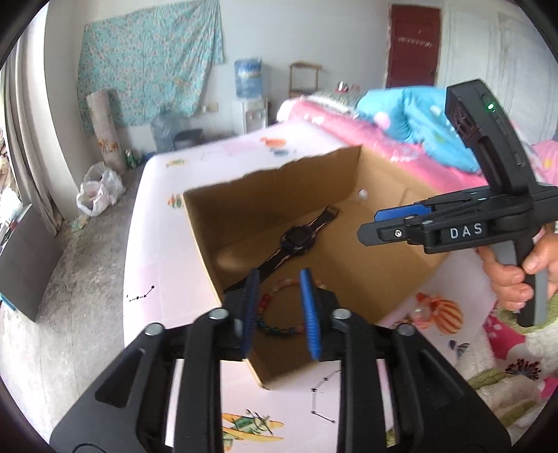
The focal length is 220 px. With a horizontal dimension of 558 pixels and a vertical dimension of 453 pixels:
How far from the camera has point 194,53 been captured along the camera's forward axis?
1.33 m

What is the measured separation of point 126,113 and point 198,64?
0.75 meters

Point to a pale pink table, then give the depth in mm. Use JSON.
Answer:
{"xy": [167, 250], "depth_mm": 310}

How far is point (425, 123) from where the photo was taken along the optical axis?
1.592 ft

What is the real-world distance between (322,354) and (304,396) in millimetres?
168

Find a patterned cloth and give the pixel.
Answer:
[150, 59]

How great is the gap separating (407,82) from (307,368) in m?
3.35

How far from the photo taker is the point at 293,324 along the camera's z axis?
0.23 m

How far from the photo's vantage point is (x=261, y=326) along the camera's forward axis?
225mm

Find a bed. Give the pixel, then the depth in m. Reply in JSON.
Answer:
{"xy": [366, 125], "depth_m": 0.660}

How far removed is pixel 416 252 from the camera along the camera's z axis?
0.30 meters

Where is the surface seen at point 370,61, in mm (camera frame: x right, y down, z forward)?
(1206, -2167, 2080)

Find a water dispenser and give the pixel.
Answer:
(249,93)

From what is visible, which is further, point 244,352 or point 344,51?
point 344,51

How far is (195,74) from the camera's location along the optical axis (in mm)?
1442

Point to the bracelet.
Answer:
(276, 307)

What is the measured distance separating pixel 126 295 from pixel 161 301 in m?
0.07

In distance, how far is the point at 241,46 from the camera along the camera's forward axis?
1.47 meters

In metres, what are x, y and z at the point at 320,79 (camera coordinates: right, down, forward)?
(0.458, -1.618, 2.004)

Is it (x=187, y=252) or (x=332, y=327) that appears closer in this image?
(x=332, y=327)

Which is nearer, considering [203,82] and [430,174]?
[430,174]

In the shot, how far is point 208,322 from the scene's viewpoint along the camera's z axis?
0.07 metres
